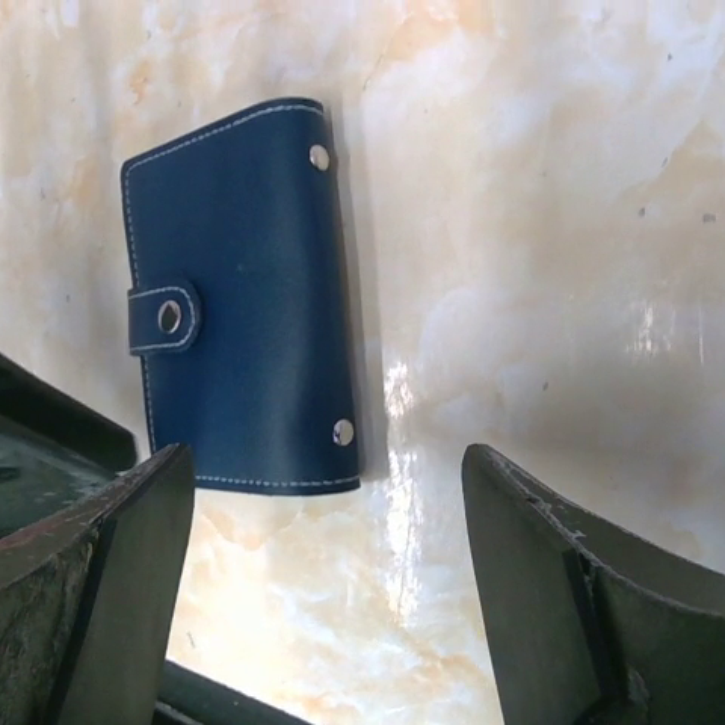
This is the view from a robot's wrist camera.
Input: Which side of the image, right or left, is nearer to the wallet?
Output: Left
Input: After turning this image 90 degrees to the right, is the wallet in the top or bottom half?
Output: Top
